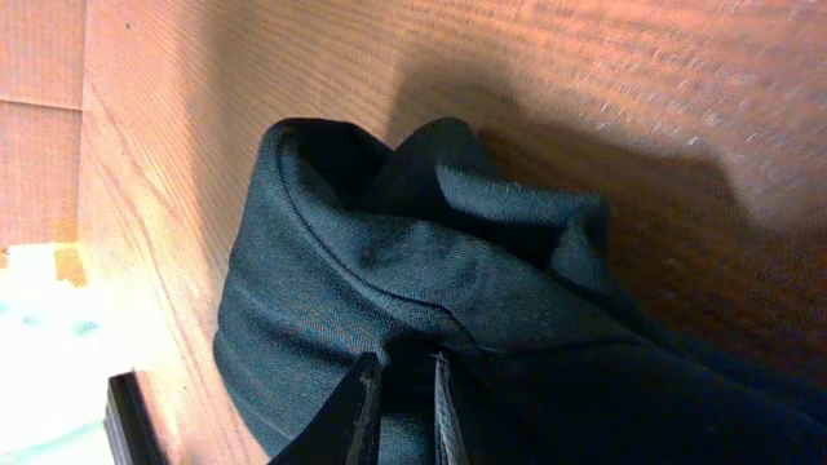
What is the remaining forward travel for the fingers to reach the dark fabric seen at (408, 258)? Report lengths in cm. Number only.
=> 0.8
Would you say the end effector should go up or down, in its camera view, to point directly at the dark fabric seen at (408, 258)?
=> up
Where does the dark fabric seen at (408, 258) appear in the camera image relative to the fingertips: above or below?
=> above
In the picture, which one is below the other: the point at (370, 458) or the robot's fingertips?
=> the point at (370, 458)
